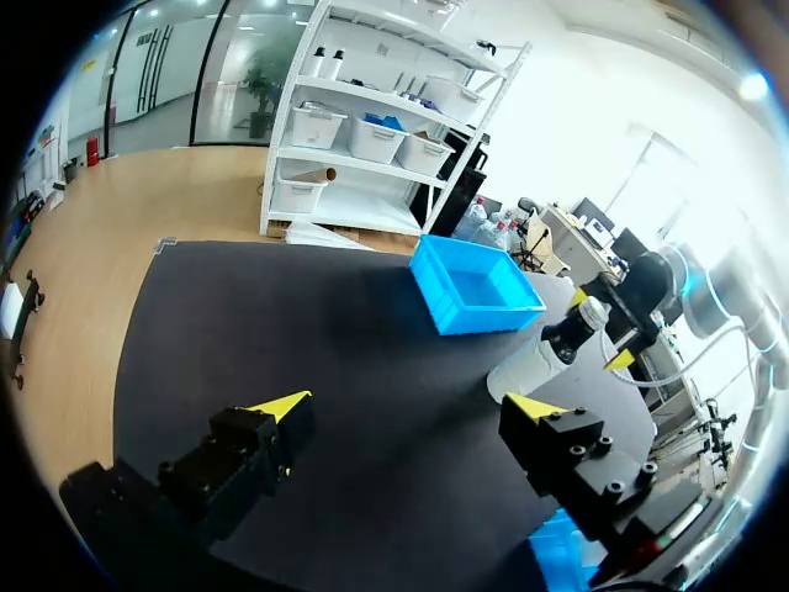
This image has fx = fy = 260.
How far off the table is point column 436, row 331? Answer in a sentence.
Its height is 0.000 m.
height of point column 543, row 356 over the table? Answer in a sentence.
It's 0.108 m up.
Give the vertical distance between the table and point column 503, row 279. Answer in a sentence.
It's 0.032 m up.
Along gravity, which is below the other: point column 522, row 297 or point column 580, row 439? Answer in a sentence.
It's point column 522, row 297.
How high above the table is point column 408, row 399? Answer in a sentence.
It's 0.000 m up.
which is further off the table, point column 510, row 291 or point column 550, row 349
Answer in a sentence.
Point column 550, row 349 is higher.
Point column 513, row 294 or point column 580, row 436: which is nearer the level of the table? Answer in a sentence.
Point column 513, row 294 is lower.
